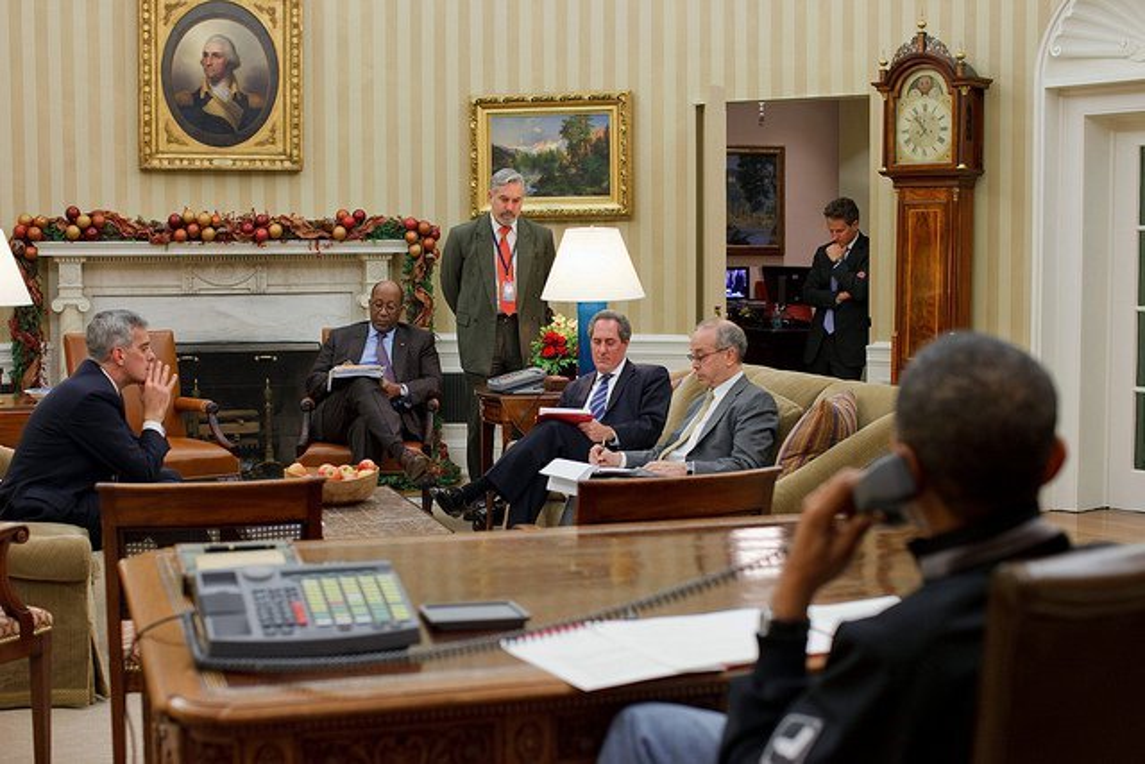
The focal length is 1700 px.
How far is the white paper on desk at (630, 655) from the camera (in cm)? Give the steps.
Endpoints: (505, 652), (759, 610)
Physical size ≈ 38.3 cm
Size in the image = √((759 - 505)² + (652 - 610)²) = 257 px
Depth = focal length × physical size / size in the image = 1700 × 38.3 / 257 = 253.3 cm
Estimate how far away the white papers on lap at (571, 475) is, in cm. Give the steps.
Endpoints: (540, 470), (597, 469)
Physical size ≈ 21.3 cm
Size in the image = √((597 - 540)² + (470 - 469)²) = 57 px
Depth = focal length × physical size / size in the image = 1700 × 21.3 / 57 = 635.3 cm
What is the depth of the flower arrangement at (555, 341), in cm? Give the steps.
Endpoints: (555, 313), (555, 374)
Physical size ≈ 32.8 cm
Size in the image = 374 - 313 = 61 px
Depth = focal length × physical size / size in the image = 1700 × 32.8 / 61 = 914.1 cm
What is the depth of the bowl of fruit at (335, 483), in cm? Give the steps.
Endpoints: (284, 477), (379, 473)
Physical size ≈ 36.7 cm
Size in the image = √((379 - 284)² + (477 - 473)²) = 95 px
Depth = focal length × physical size / size in the image = 1700 × 36.7 / 95 = 656.7 cm
